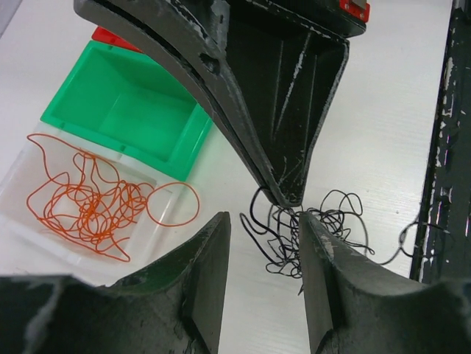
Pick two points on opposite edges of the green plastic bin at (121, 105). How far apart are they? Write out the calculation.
Physical span: about 18.3 cm
Opposite edges: (67, 76), (205, 136)
Apparent span = sqrt((205 - 67)^2 + (136 - 76)^2) = 150 px
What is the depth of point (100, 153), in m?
0.347
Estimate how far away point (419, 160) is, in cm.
36.5
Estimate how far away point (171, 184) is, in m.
0.363
